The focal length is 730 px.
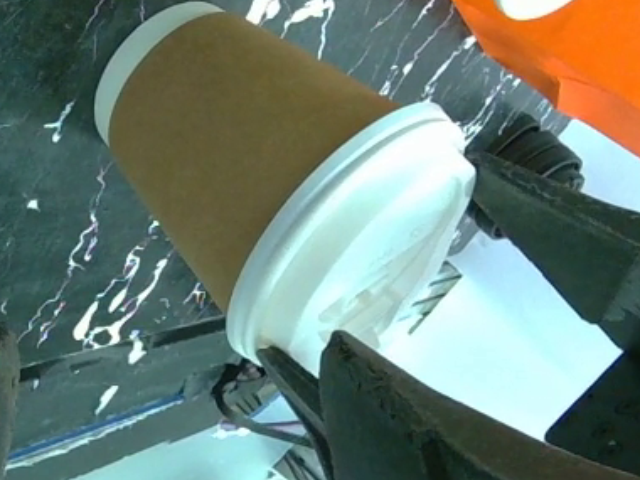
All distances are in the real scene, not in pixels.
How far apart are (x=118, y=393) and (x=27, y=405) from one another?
0.250 ft

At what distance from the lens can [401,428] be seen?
0.315 feet

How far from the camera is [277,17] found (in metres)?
0.275

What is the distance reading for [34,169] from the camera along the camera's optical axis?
0.231 m

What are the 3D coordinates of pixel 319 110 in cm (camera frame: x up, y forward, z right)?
(3.4, 19.7, -0.1)

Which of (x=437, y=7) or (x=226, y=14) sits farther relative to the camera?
(x=437, y=7)

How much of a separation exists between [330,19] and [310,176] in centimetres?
14.0

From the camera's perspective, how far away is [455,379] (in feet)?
2.847

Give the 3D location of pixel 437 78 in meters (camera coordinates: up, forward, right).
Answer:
(0.091, 0.430, 0.063)

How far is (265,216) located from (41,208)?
0.338 feet

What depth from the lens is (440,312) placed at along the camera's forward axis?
87.0cm

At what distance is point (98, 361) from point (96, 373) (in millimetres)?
10

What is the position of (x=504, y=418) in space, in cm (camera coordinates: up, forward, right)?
(-19.5, 84.5, 19.6)

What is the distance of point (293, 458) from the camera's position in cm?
92.1

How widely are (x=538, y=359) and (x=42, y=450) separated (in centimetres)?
57.6

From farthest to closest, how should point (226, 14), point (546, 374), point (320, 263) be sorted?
point (546, 374) → point (226, 14) → point (320, 263)

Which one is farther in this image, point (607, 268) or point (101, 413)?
point (101, 413)

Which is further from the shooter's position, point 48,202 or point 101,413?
point 101,413

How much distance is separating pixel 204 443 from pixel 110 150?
41.5 cm

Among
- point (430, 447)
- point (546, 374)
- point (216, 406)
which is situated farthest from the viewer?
point (546, 374)

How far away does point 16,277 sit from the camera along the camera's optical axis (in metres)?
0.263

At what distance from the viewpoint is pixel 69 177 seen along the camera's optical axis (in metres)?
0.248

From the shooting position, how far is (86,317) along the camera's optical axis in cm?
32.4
